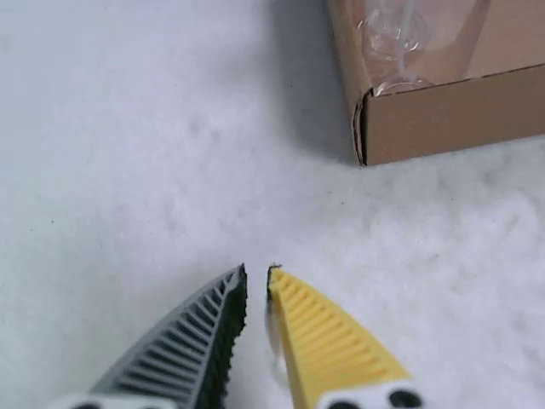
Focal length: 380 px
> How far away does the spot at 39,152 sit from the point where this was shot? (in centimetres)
23.0 centimetres.
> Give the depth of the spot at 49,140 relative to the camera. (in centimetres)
23.1 centimetres.
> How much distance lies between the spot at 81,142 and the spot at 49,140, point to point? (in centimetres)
2.3 centimetres.
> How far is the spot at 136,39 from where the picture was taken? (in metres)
0.249 metres.
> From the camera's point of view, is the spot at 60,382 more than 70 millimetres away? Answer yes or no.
Yes.
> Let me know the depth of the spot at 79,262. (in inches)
7.6 inches.
